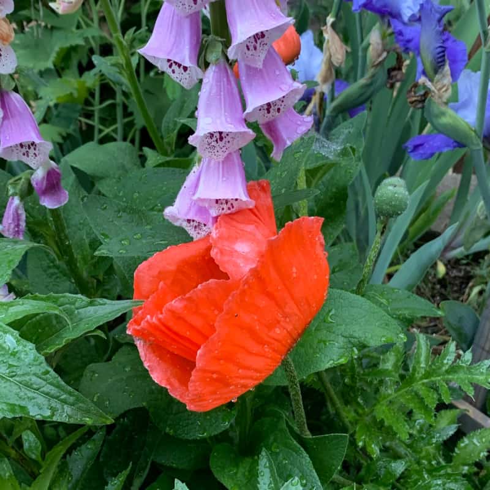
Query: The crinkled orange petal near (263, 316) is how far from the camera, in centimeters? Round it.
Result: 39 cm
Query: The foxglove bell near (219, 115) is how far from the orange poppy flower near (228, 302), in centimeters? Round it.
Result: 11 cm
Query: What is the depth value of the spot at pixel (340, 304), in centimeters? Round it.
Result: 46 cm
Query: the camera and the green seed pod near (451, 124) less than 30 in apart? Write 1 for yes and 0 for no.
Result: 1
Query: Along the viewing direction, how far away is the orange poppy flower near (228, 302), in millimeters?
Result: 375 mm
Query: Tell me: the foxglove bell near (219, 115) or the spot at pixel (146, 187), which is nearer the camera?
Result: The foxglove bell near (219, 115)
